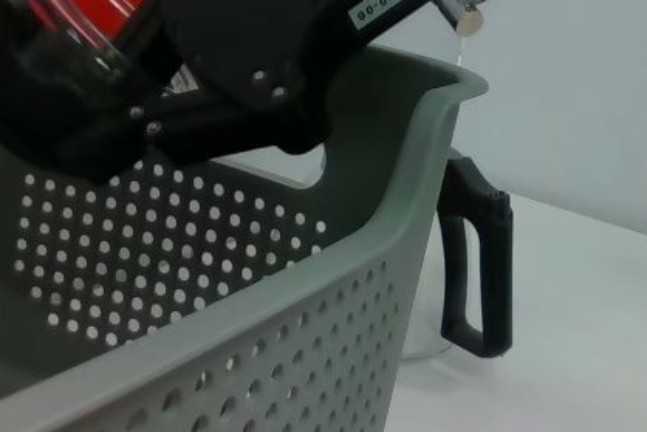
Pretend the robot grabs the grey-green storage bin located at (240, 411) and brings it to the black handle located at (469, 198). Does the gripper carry it left or right in the frame?
(A) left
(B) right
=> B
relative to the black handle, is the grey-green storage bin located at (240, 411) down or up in the photo
(A) up
(B) down
=> B
With respect to the camera, is the black handle moved farther or closer when it's brought to the grey-green storage bin located at (240, 411)?
(A) closer
(B) farther
=> A
